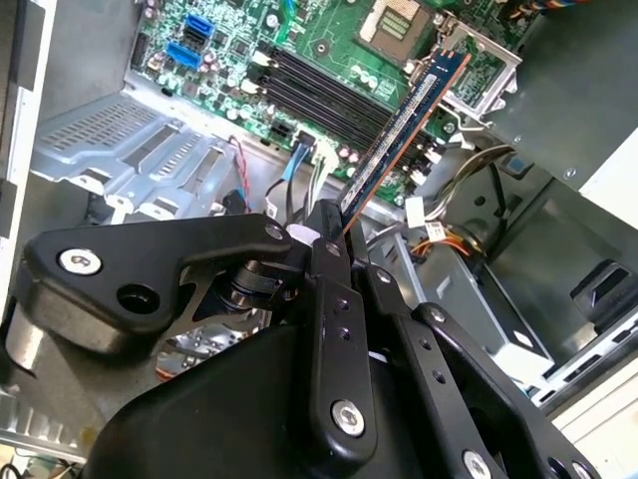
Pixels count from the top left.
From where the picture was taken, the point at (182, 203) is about 21 centimeters away.
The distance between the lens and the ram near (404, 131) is 13 centimeters.
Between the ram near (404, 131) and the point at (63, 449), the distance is 67 centimeters.
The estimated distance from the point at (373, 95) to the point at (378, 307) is 24 centimeters.
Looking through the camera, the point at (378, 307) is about 11 centimeters away.
